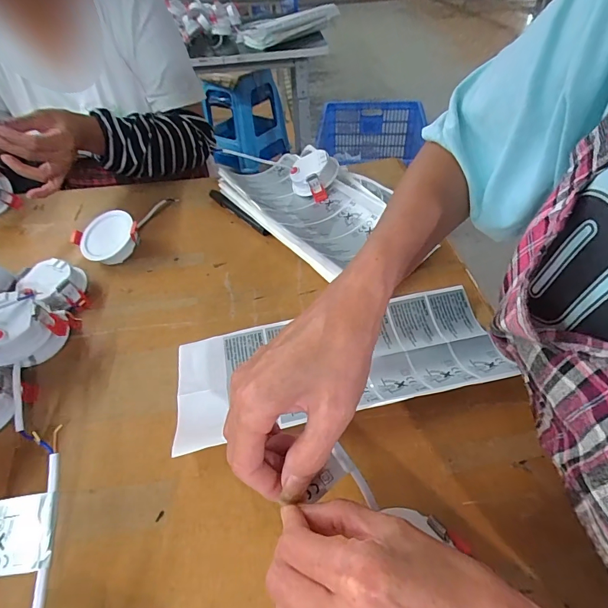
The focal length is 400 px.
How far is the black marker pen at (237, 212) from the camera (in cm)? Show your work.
Edge pixels: (210, 190), (265, 236)
Real size across the line of sight: about 10.1 cm
Size in pixels = sqrt((265 - 210)^2 + (236 - 190)^2) = 72 px
Depth = focal length * real size / size in pixels = 400 * 10.1 / 72 = 56.1 cm
